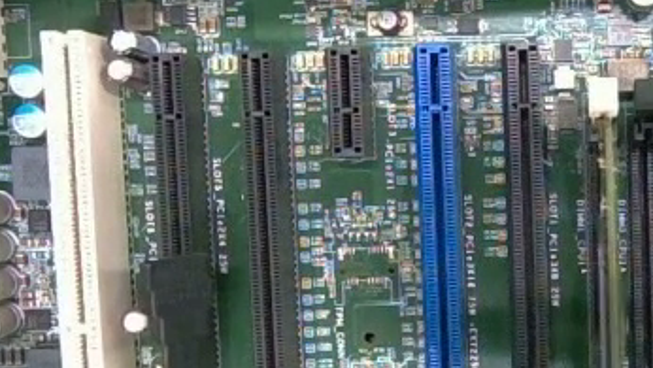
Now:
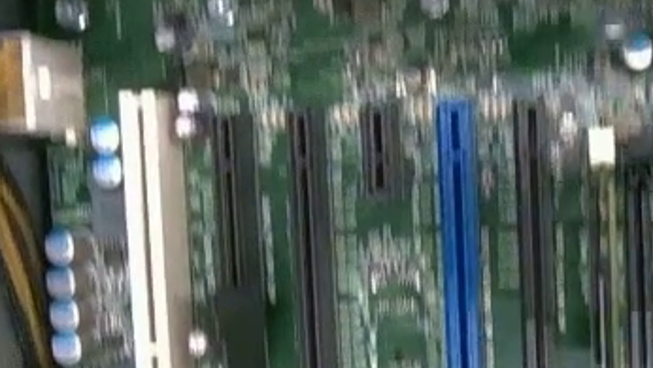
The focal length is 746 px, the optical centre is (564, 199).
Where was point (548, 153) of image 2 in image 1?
[541, 107]
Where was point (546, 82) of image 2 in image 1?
[539, 25]
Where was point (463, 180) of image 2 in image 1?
[444, 135]
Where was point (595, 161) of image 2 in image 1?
[595, 114]
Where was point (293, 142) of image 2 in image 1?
[247, 91]
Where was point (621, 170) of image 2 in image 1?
[625, 125]
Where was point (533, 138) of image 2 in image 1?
[524, 89]
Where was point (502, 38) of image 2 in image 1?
out of view
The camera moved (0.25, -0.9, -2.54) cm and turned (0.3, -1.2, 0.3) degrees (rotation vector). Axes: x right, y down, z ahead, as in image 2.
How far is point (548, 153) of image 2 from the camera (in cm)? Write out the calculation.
Same point in image 1: (541, 107)
Lens distortion: small
Corrected for the turn = (541, 107) rotated by (-0.3, 1.2, -0.3) degrees = (556, 111)
Shift in y = 111 − 153 = -42 px
Pixels from centre = 111 − 199 = -88 px
Depth = (focal length × move down − pixels from centre × move ahead) ÷ shift = (746 × (-0.9) − (-88) × (-2.54)) ÷ (-42) = (-671.4 − 223.52) ÷ (-42) = -894.92 ÷ (-42) = 21.3 cm
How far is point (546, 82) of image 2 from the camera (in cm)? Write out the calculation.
Same point in image 1: (539, 25)
Lens distortion: small
Corrected for the turn = (539, 25) rotated by (-0.3, 1.2, -0.3) degrees = (554, 29)
Shift in y = 29 − 82 = -53 px
Pixels from centre = 29 − 199 = -170 px
Depth = (focal length × move down − pixels from centre × move ahead) ÷ shift = (746 × (-0.9) − (-170) × (-2.54)) ÷ (-53) = (-671.4 − 431.8) ÷ (-53) = -1103.2 ÷ (-53) = 20.8 cm
